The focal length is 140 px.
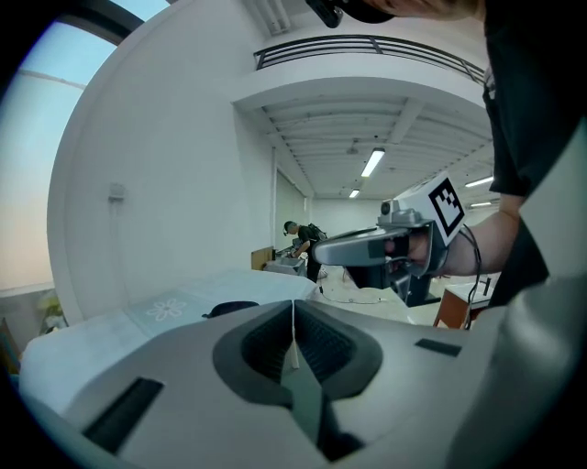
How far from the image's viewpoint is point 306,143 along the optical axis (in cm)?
222.8

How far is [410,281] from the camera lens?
0.425 ft

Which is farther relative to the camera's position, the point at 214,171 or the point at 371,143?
the point at 371,143

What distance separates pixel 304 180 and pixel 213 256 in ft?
11.179

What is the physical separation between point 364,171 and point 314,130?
1.397 metres

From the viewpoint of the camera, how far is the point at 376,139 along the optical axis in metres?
1.849

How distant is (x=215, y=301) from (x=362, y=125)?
8.335ft

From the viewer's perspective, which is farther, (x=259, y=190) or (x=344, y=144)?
(x=344, y=144)

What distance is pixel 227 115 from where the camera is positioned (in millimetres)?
1019

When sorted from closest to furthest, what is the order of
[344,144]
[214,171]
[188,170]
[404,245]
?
[404,245], [188,170], [214,171], [344,144]

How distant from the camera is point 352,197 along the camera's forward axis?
4.660 metres

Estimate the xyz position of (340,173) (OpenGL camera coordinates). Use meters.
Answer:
(1.217, 1.549, -3.328)

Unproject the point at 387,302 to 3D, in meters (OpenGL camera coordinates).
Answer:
(1.527, -1.138, -1.868)

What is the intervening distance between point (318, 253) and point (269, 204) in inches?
80.82

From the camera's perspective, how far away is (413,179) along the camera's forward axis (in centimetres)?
298.5

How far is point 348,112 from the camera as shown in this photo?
1396mm

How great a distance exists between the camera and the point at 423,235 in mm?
117
